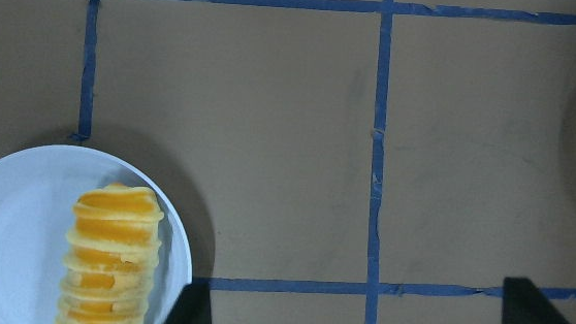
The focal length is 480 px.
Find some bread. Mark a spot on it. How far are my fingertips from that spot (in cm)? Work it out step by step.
Where the fingertips would meet: pixel (353, 291), depth: about 16.0 cm
Bread: pixel (104, 293), depth: about 34.1 cm
Forward = object depth - fingertip depth = 34.1 - 16.0 = 18.1 cm
Right of the fingertips: about -16.4 cm
Down from the fingertips: about 6.7 cm
Total distance = sqrt(forward^2 + right^2 + down^2) = sqrt(18.1^2 + (-16.4)^2 + 6.7^2) = 25.3 cm
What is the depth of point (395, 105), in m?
0.403
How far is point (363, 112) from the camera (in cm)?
40.2
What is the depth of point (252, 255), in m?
0.396
